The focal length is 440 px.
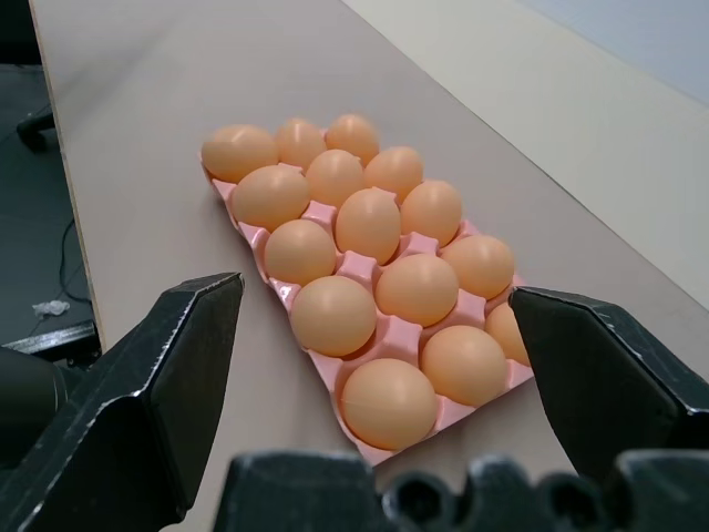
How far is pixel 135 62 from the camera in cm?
42.8

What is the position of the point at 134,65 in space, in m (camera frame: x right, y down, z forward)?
(-0.208, -0.192, 0.423)

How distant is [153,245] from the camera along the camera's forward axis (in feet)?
0.90

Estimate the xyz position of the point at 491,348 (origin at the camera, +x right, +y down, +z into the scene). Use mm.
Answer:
(67, 40, 207)

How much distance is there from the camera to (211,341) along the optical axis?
7.9 cm

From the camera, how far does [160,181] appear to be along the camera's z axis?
31.5 cm

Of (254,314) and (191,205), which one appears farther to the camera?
(191,205)

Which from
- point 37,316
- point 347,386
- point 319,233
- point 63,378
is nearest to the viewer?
point 347,386

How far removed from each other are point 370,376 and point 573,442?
12.1cm

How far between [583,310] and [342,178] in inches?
8.42

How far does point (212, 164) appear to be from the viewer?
0.28 meters

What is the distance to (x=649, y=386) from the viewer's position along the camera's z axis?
0.201ft

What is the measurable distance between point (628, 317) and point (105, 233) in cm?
28.5

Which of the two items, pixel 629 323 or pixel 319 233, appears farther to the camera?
pixel 319 233

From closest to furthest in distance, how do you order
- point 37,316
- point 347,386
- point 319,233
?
point 347,386 → point 319,233 → point 37,316

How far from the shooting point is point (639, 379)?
6.3 cm

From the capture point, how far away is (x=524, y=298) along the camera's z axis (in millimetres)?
97

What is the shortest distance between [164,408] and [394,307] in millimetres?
174

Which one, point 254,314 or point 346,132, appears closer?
point 254,314

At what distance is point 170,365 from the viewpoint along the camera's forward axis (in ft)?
0.20

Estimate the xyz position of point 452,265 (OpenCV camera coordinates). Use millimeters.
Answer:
(59, 1, 252)

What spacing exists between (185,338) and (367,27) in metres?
0.61

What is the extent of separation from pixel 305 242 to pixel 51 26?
42.7 cm
